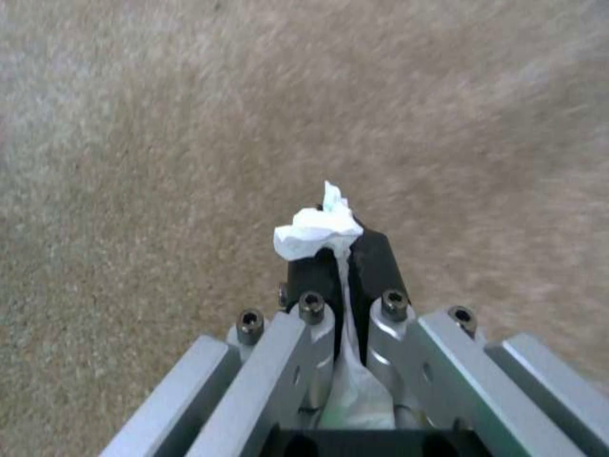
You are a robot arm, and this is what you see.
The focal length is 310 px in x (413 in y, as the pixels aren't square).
How much more distant from the viewpoint is the spot at 183,233 than the white paper wad near 320,229?
[a] 0.6in
[b] 1.3in
[c] 0.3in
[d] 2.9in
[d]
Tell me the distance between the camera and the carpet near 158,158.
[a] 4.1in
[b] 1.0in
[c] 8.3in
[d] 2.0in
[c]
Which is closer to where the photo was taken from, the spot at 411,400 or the spot at 547,212?
[a] the spot at 547,212
[b] the spot at 411,400
[b]
How far into the scene is the spot at 245,115, counting from the camera?
[a] 2.4in
[b] 1.3in
[c] 4.6in
[d] 8.8in
[d]
Which is nearer in depth, the spot at 285,397 or the spot at 145,176?
[a] the spot at 285,397
[b] the spot at 145,176
[a]
